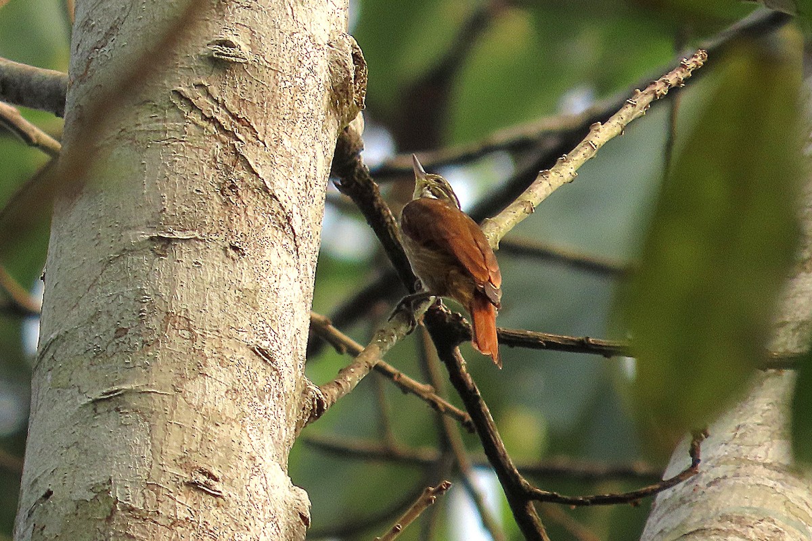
length the bird near 452,256 please
(Unit: meters) Reply in plain English. 0.131 m or so.
gripper aperture needed for the bird near 452,256? (Unit: meters) Reply in plain English. Close to 0.045 m.
How wide does the hand have to open to take the diagonal branch near 586,150? (Unit: meters) Reply in plain English. Best guess: 0.008 m.
